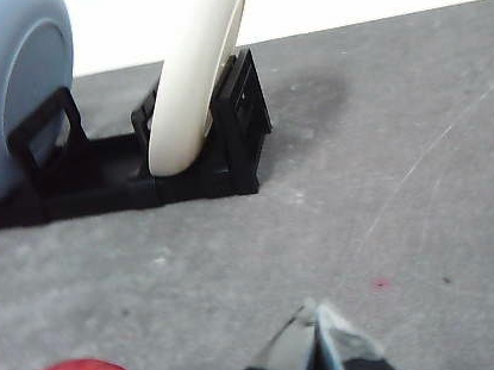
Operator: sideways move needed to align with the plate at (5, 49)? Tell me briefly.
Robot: Approximately 21.1 cm left.
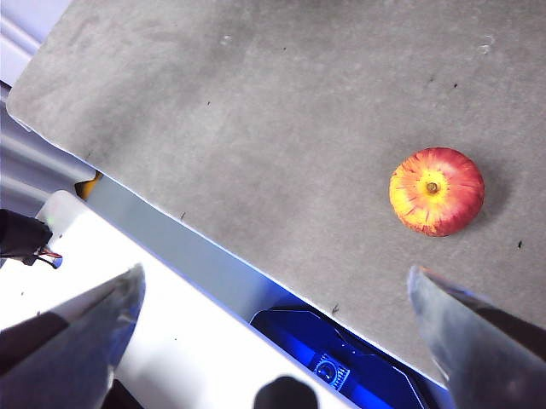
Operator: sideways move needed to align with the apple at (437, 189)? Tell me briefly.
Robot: Approximately 12.1 cm right.
